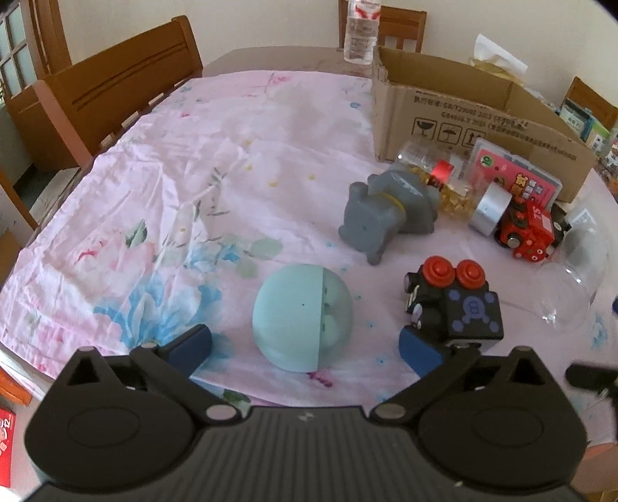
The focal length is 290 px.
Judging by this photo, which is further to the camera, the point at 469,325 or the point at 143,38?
the point at 143,38

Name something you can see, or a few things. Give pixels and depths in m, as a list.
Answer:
- pale blue ball [303,317]: 0.135 m
- cardboard box [483,116]: 0.187 m
- black block toy [456,309]: 0.130 m

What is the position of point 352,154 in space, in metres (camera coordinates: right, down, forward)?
(0.043, -0.099, 0.254)

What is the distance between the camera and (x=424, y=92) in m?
0.185

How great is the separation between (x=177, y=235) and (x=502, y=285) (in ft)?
0.767

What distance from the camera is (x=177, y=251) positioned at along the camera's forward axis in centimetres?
18.1

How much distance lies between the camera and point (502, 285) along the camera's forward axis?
169 millimetres

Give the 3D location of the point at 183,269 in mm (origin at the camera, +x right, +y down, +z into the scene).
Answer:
(-78, 6, 172)

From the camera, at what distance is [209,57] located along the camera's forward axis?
1.122 meters

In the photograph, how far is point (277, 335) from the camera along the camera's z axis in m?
0.131

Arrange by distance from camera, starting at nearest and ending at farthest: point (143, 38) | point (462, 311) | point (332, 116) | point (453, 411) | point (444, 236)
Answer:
point (453, 411)
point (462, 311)
point (444, 236)
point (332, 116)
point (143, 38)

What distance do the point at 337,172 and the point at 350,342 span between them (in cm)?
14.8

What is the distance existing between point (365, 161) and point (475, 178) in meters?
0.102

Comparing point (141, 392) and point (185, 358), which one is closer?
point (141, 392)

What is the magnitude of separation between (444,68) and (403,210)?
359mm

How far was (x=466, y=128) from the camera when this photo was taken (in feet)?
0.657

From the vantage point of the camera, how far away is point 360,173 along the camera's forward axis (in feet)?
0.778

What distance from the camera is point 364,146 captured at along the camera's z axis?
264 millimetres
